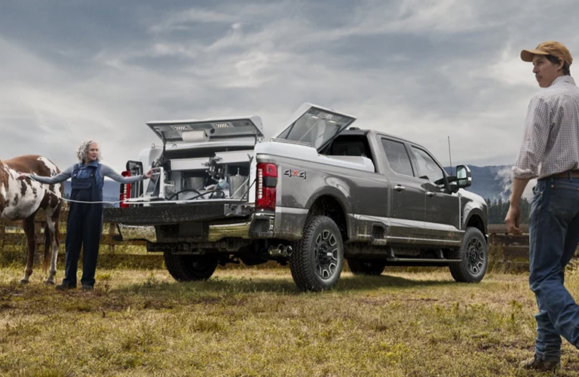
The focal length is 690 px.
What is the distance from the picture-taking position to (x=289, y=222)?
797 centimetres

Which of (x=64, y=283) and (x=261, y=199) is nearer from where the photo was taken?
(x=261, y=199)

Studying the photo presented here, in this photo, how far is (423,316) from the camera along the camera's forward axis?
6.26 metres

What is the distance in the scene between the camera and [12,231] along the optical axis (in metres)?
14.9

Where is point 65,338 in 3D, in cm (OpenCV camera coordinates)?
(-161, 108, 494)

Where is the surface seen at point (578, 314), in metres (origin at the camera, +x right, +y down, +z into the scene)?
(1.68, 0.73, 3.97)

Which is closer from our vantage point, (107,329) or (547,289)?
(547,289)

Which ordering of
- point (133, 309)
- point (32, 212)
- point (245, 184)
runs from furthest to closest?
1. point (32, 212)
2. point (245, 184)
3. point (133, 309)

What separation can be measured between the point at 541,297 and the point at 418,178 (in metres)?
6.40

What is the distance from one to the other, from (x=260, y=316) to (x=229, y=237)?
1.96 metres

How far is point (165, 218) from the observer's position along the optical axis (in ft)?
26.9

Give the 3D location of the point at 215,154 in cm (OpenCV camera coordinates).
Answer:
(-94, -43, 875)

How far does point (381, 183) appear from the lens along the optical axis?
9.51 metres

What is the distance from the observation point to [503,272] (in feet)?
51.2

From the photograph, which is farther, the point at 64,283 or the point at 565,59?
the point at 64,283

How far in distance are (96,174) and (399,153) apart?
4.44 meters

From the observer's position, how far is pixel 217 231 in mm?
8023

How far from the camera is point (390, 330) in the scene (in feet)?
18.0

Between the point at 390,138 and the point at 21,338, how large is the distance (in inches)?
256

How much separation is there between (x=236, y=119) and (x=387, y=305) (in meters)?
2.91

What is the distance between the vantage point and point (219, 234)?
8.02 meters

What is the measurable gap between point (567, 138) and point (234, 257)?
5.79 m

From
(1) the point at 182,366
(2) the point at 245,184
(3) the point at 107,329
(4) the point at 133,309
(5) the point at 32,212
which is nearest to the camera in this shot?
(1) the point at 182,366
